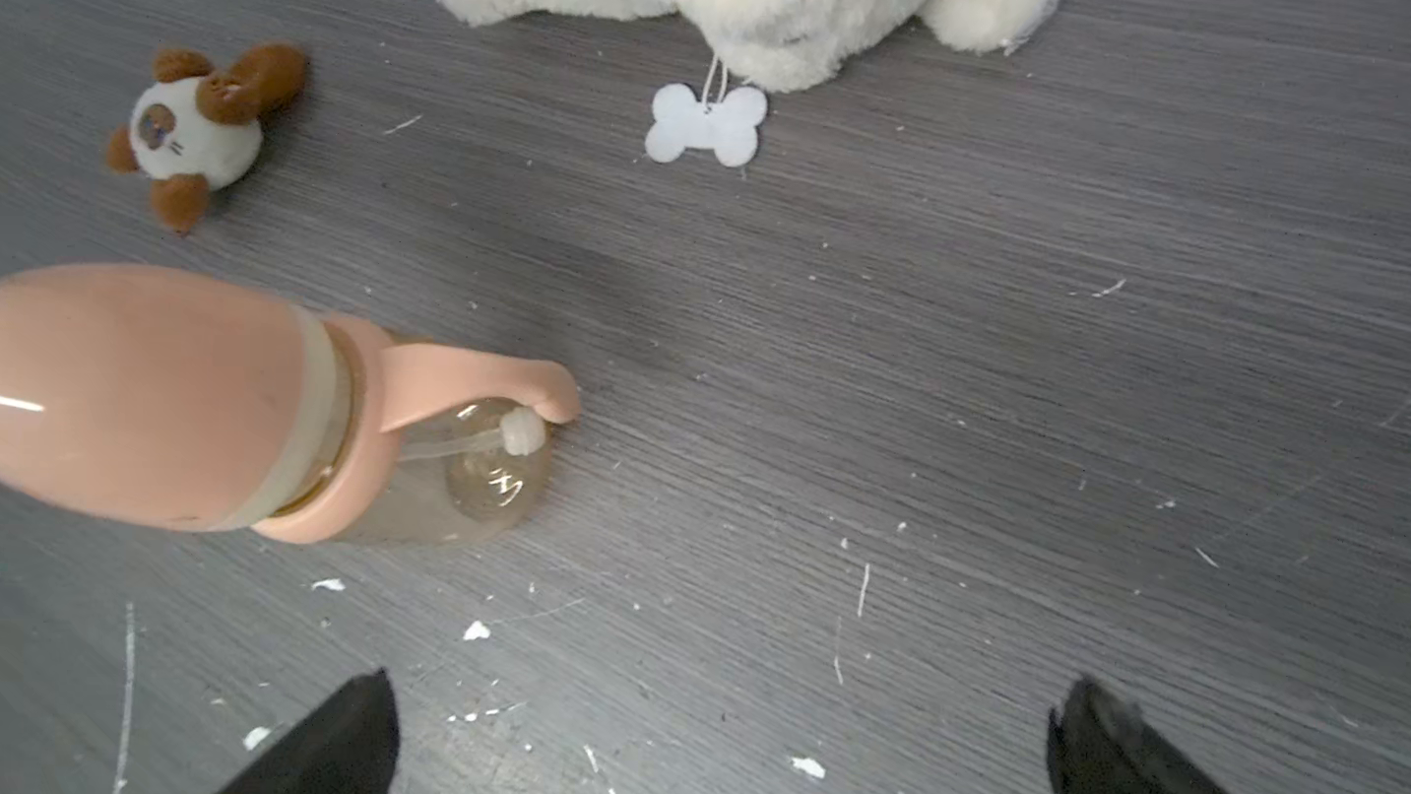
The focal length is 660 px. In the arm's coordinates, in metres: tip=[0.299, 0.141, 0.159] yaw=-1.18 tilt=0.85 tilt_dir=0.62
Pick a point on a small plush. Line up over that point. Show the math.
Small plush: pixel (192, 136)
Where the gripper would land: (854, 644)
Error right in the image: about -0.319 m
Error up in the image: about 0.215 m
Image right, in the arm's axes = (cos(yaw), sin(yaw)) = (cos(-1.18), sin(-1.18)) = (0.381, -0.925)
Image up, in the arm's axes = (-sin(yaw), cos(yaw)) = (0.925, 0.381)
Move = error right * image right + error up * image up = -0.319 * (0.381, -0.925) + 0.215 * (0.925, 0.381) = (0.077, 0.377) m
New position = tip + move = (0.299, 0.141) + (0.077, 0.377) = (0.376, 0.518) m
Length of the move = sqrt(0.077^2 + 0.377^2) = 0.385 m
Lined up already (within 0.02 m)? 0.385 >= 0.02, so no
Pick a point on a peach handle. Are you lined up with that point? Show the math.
Peach handle: pixel (435, 378)
Where the gripper would land: (854, 644)
Error right in the image: about -0.103 m
Error up in the image: about 0.066 m
Image right, in the arm's axes = (cos(yaw), sin(yaw)) = (cos(-1.18), sin(-1.18)) = (0.381, -0.925)
Image up, in the arm's axes = (-sin(yaw), cos(yaw)) = (0.925, 0.381)
Move = error right * image right + error up * image up = -0.103 * (0.381, -0.925) + 0.066 * (0.925, 0.381) = (0.022, 0.120) m
New position = tip + move = (0.299, 0.141) + (0.022, 0.120) = (0.321, 0.261) m
Length of the move = sqrt(0.022^2 + 0.120^2) = 0.122 m
Lined up (within 0.02 m)? 0.122 >= 0.02, so no
